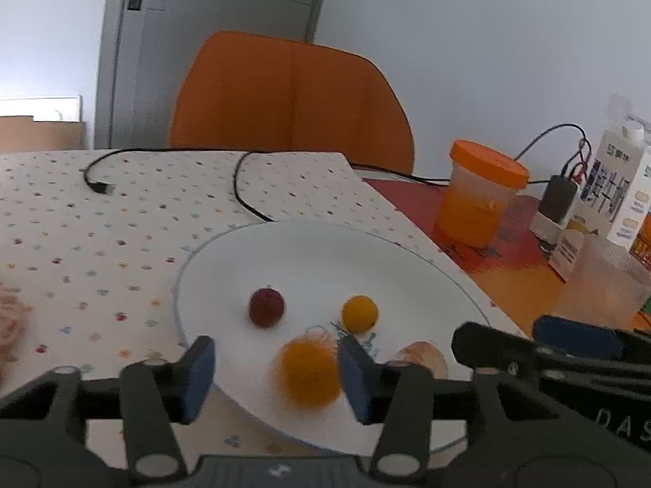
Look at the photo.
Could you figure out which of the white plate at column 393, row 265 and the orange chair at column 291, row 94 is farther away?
The orange chair
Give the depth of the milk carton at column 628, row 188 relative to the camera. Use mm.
342 mm
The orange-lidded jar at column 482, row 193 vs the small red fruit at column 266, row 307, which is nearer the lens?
The small red fruit
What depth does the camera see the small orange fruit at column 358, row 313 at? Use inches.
10.7 in
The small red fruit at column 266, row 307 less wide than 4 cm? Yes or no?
Yes
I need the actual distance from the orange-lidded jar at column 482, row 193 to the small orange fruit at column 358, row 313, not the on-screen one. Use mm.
258 mm
